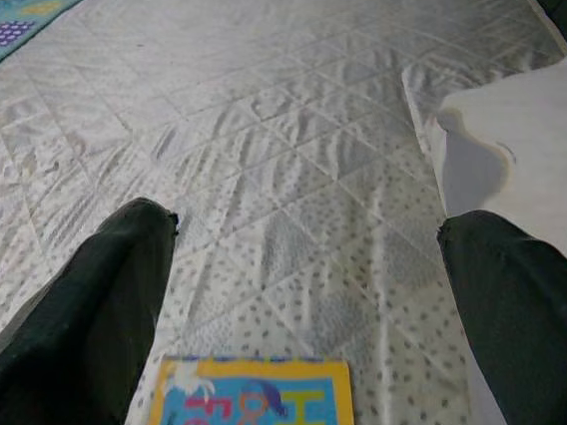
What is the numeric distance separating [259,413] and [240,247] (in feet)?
0.67

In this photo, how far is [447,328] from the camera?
17.42 inches

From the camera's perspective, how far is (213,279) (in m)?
0.49

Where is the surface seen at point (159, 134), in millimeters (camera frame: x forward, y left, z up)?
(709, 219, 138)

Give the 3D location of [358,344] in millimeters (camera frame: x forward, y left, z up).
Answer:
(433, -80, -140)

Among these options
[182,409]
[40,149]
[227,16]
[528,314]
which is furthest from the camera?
[227,16]

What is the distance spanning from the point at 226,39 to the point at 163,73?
0.634ft

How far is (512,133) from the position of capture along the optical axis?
1.434 feet

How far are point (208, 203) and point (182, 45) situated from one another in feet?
1.80

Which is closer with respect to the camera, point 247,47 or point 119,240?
point 119,240

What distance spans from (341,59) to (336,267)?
1.747 ft

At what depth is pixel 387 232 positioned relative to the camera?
0.53 metres

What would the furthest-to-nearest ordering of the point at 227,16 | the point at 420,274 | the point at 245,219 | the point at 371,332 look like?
the point at 227,16 > the point at 245,219 > the point at 420,274 > the point at 371,332

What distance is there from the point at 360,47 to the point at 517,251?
900 millimetres

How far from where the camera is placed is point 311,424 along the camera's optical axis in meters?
0.38

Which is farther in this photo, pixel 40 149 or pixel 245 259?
pixel 40 149

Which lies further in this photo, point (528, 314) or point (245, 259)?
point (245, 259)

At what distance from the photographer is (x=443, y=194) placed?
534mm

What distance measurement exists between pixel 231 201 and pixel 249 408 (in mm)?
286

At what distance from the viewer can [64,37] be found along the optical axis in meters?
1.04

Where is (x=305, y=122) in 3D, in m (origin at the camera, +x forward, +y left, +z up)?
(0.708, -0.039, 0.158)

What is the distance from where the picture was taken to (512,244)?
7.8 centimetres

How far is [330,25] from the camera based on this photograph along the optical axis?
3.186 ft
